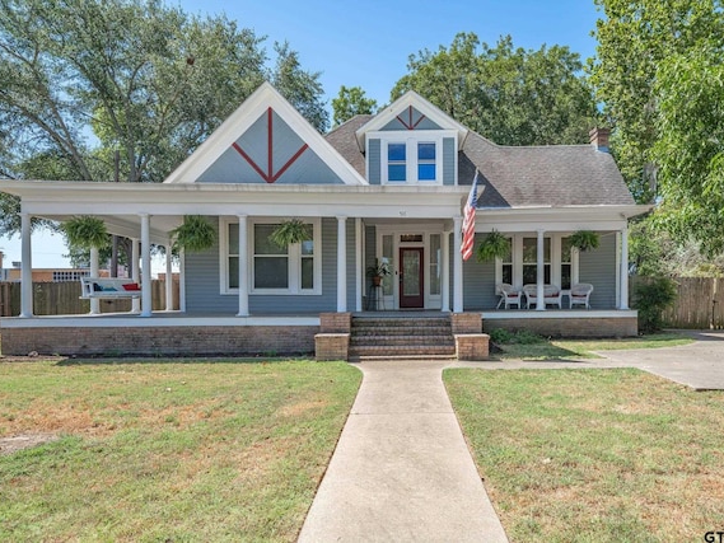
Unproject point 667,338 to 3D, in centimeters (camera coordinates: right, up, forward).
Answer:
(861, -190, 1263)

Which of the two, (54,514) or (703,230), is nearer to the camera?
(54,514)

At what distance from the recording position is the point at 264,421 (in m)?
5.26

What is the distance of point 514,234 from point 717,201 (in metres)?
5.81

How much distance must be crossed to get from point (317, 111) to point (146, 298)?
18795 millimetres

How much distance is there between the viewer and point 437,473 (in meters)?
3.92

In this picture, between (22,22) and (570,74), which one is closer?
(22,22)

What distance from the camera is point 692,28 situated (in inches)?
765

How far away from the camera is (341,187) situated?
35.8 ft

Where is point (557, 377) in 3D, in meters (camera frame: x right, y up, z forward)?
(3.37, -1.82, 7.68)

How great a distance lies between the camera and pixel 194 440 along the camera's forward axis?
4.65m

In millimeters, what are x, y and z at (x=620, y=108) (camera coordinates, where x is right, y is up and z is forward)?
(12557, 7919, 21737)

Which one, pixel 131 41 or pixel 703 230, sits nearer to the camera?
pixel 703 230

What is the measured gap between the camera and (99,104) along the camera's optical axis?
2217cm

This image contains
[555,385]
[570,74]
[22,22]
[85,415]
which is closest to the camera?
[85,415]

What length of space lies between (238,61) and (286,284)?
56.6ft

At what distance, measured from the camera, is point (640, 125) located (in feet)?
69.6

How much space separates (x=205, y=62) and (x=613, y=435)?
23.4m

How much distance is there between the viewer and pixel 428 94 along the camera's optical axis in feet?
91.8

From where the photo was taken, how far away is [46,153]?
21.8 metres

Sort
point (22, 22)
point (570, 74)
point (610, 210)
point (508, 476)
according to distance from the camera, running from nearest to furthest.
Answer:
point (508, 476) → point (610, 210) → point (22, 22) → point (570, 74)

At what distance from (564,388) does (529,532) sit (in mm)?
4374

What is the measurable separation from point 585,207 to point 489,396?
8792 mm
